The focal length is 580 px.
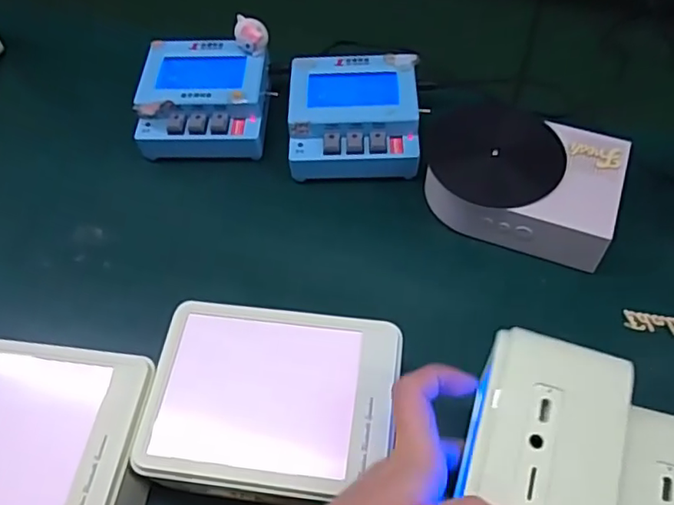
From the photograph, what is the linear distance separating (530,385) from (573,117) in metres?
0.351

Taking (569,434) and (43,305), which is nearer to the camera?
(569,434)

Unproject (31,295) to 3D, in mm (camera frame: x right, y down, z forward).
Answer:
(-222, 31, 425)

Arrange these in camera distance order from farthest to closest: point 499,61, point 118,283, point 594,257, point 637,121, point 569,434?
1. point 499,61
2. point 637,121
3. point 118,283
4. point 594,257
5. point 569,434

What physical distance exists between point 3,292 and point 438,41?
47.7 cm

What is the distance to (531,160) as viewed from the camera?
1.358 ft

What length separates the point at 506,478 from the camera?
222 millimetres

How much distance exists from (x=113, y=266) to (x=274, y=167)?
148mm

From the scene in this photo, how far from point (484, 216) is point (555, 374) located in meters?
0.198

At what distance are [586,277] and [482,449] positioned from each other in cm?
22.7

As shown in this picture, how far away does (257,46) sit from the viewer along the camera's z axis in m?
0.481

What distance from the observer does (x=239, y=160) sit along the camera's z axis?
0.487 m

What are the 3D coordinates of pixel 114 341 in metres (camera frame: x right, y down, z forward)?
(-0.155, 0.062, 0.407)

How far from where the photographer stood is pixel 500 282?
430mm

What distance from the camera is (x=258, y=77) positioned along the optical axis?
18.82 inches

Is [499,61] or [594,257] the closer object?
[594,257]

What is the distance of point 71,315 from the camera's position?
0.415 meters

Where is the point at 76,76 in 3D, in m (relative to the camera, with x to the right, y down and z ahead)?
(-0.263, -0.178, 0.587)

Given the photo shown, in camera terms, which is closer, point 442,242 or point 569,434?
point 569,434

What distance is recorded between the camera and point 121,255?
446 mm

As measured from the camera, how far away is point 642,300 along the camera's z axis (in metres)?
0.403

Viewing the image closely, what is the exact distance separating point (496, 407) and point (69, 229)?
0.362m

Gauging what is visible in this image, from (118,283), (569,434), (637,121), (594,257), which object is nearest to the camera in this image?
(569,434)
